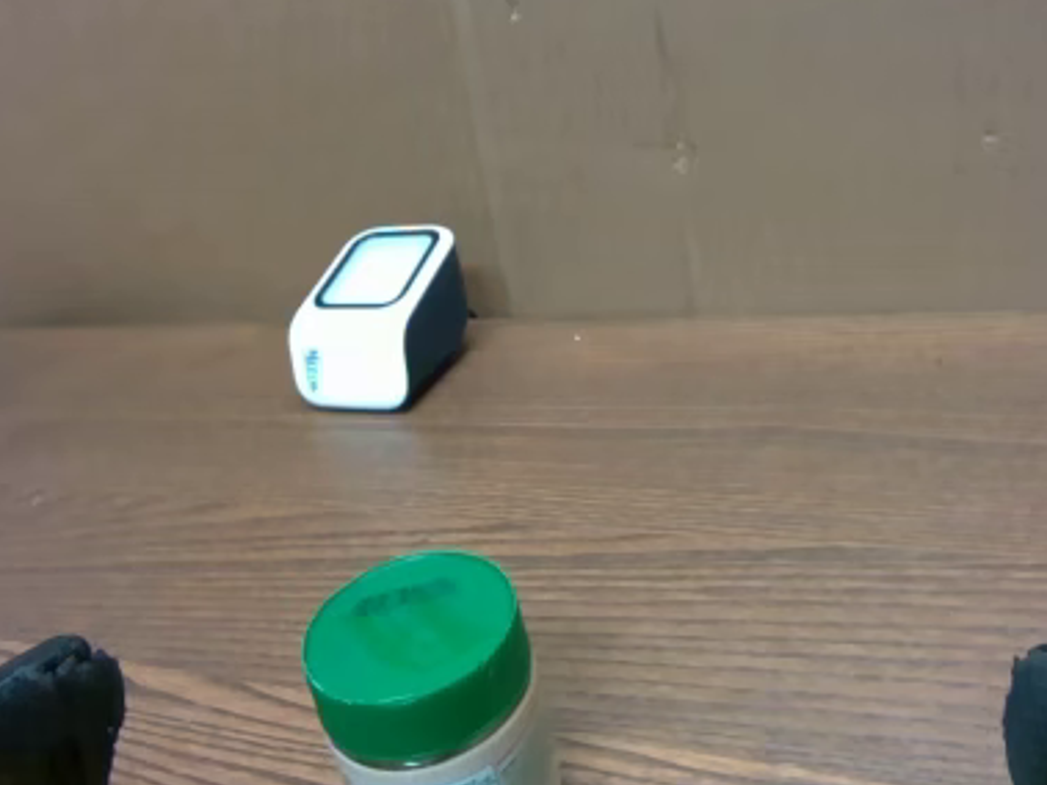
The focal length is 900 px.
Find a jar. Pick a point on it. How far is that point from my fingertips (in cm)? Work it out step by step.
Where the fingertips would meet: at (578, 687), depth ≈ 9.5 cm
Jar: at (418, 656), depth ≈ 25.4 cm
Ahead = object depth − fingertip depth = 25.4 − 9.5 = 15.9 cm
Right of the fingertips ≈ -4.6 cm
Down from the fingertips ≈ 5.0 cm
Total distance = √(ahead² + right² + down²) = √(15.9² + (-4.6)² + 5.0²) = 17.3 cm
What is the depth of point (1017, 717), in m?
0.095
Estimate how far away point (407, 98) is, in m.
0.655
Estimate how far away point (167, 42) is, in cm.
70.6
